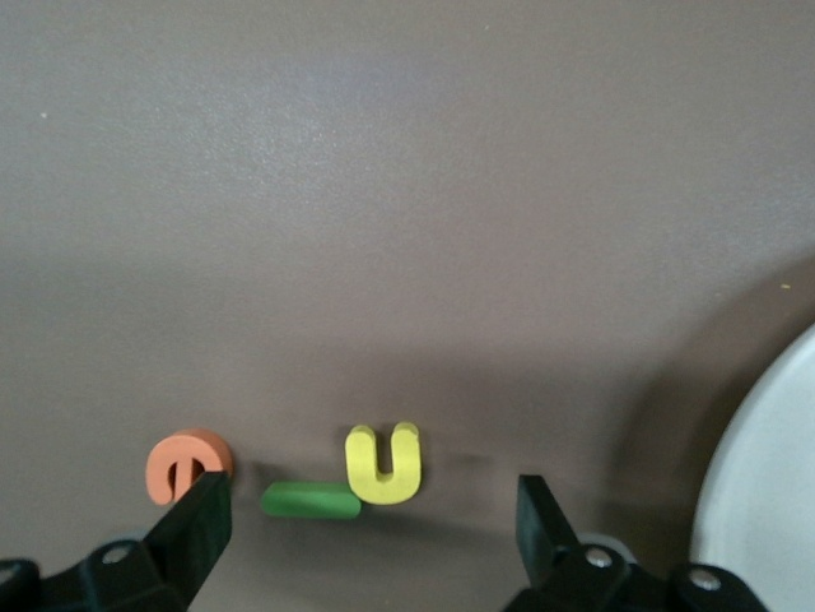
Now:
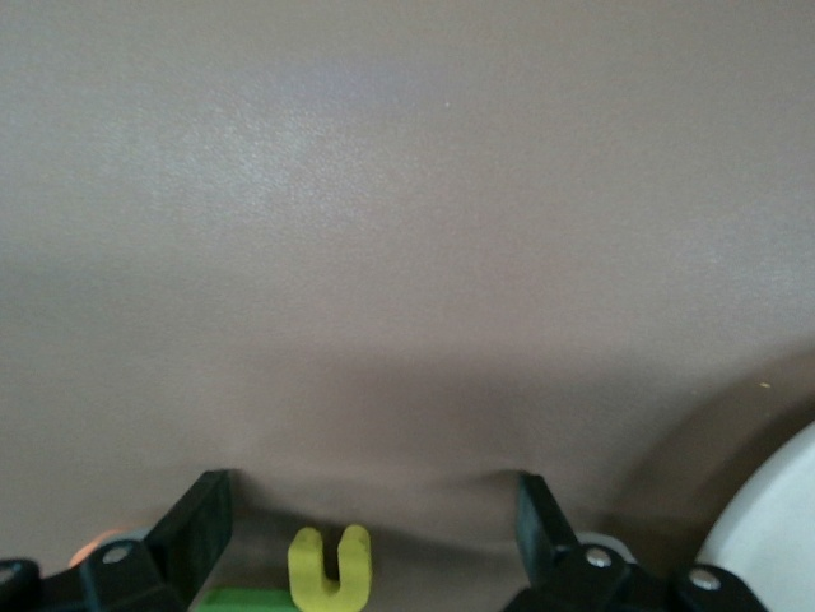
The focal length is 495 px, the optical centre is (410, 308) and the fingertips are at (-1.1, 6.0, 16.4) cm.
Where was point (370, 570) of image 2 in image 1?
[420, 461]
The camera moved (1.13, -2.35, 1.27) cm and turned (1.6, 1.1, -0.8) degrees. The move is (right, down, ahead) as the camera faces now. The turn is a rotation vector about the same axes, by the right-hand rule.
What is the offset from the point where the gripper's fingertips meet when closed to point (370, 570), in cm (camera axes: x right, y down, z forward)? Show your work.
Same point in image 1: (420, 461)
Lens distortion: small
Corrected for the turn = (420, 461) rotated by (-1.6, -1.1, 0.8) degrees = (408, 476)
Shift in y = 476 − 570 = -94 px
Pixels from centre = 476 − 308 = 168 px
Depth = (focal length × move down − pixels from centre × move ahead) ÷ shift = (495 × (-2.35) − 168 × 1.27) ÷ (-94) = (-1163.25 − 213.36) ÷ (-94) = -1376.61 ÷ (-94) = 14.6 cm
Right of the camera = (x − centre x) × depth ÷ focal length = (370 − 410) × 14.6 ÷ 495 = -1.2 cm
Down from the camera = (y − centre y) × depth ÷ focal length = (570 − 308) × 14.6 ÷ 495 = 7.7 cm
Offset = (right, down, depth) − fingertips = (-1.2, 7.7, 14.6) − (-1.1, 6.0, 16.4) = (-0.1, 1.7, -1.8) cm
Between the fingers? maybe
